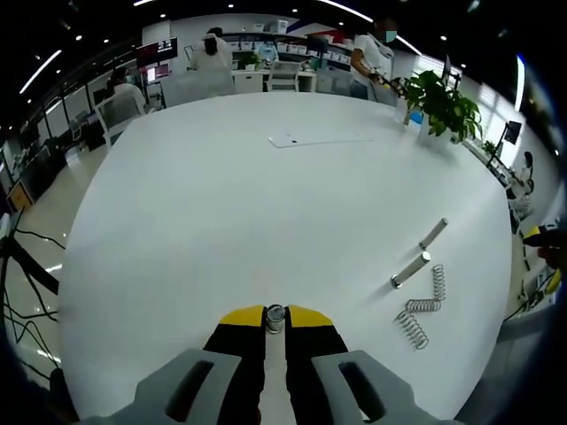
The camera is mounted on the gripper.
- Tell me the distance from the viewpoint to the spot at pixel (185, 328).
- roughly 13.9 centimeters
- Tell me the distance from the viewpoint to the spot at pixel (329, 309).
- roughly 16.2 centimeters
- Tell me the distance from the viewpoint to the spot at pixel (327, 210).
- roughly 24.9 centimeters
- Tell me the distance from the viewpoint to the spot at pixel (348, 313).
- roughly 15.8 centimeters
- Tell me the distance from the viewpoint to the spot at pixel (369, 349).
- roughly 13.2 centimeters
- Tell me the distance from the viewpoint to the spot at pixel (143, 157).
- roughly 33.5 centimeters
